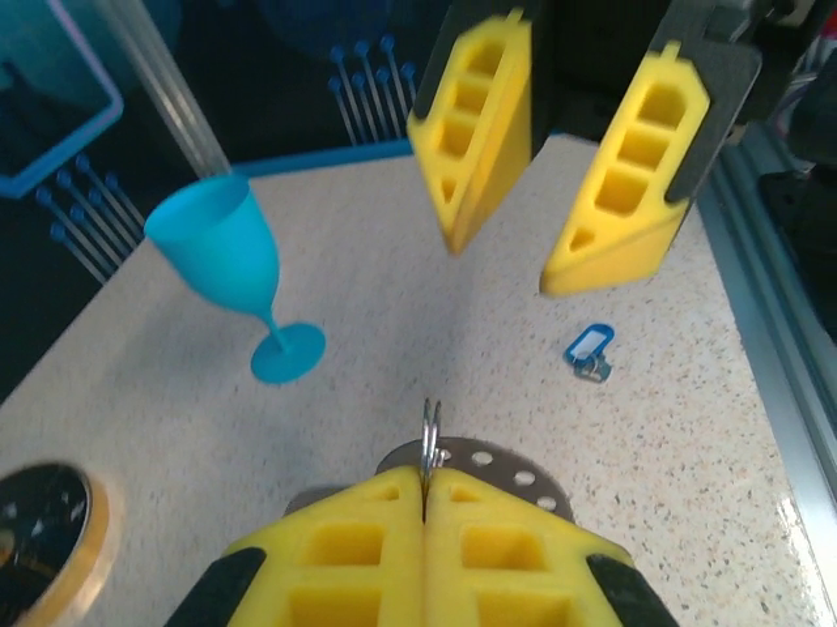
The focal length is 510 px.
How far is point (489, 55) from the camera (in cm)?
14.3
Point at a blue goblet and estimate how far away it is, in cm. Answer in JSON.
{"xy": [211, 231], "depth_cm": 34.0}
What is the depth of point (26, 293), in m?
0.57
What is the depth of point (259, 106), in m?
0.77
